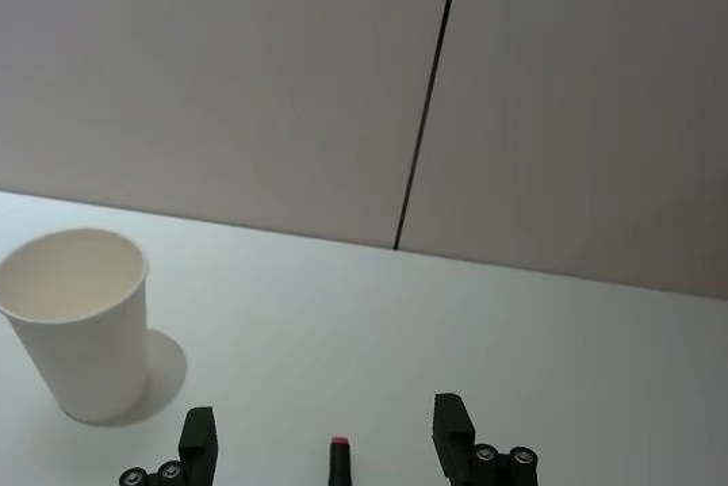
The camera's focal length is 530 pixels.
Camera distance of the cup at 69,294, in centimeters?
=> 36.3
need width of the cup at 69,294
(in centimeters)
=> 7.8
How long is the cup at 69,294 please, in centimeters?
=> 12.4
